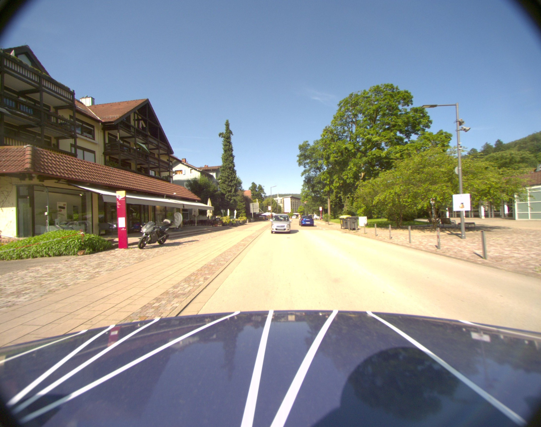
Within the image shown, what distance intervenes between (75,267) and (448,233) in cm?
1975

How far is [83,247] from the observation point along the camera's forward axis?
729cm

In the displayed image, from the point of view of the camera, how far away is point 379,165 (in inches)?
966

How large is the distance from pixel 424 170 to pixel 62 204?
22388 millimetres

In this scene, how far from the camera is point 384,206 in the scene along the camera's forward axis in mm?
16017

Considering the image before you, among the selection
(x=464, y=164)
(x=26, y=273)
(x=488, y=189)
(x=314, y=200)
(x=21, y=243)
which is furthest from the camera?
(x=314, y=200)

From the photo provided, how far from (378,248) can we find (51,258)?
13554mm

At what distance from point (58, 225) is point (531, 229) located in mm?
28723

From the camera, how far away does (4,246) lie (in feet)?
26.3

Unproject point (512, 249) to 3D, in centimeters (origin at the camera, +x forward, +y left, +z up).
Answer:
(761, -967, -135)

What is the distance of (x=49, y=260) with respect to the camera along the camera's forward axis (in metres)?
6.99

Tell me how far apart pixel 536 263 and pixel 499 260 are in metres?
0.73

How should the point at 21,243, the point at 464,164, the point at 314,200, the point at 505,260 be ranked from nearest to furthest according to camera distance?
1. the point at 505,260
2. the point at 21,243
3. the point at 464,164
4. the point at 314,200

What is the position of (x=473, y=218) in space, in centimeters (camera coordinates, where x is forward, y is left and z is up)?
(2551, -2710, -41)

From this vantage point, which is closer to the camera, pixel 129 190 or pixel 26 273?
pixel 26 273

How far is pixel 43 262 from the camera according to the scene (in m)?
6.91

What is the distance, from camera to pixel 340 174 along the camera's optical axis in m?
31.8

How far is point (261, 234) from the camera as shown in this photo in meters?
16.2

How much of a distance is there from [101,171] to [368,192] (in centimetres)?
2053

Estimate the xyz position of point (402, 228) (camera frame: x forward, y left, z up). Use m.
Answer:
(17.90, -12.35, -1.24)

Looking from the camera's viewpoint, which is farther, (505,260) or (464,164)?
(464,164)

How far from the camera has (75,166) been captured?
10095 millimetres

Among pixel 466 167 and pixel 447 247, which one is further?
pixel 466 167
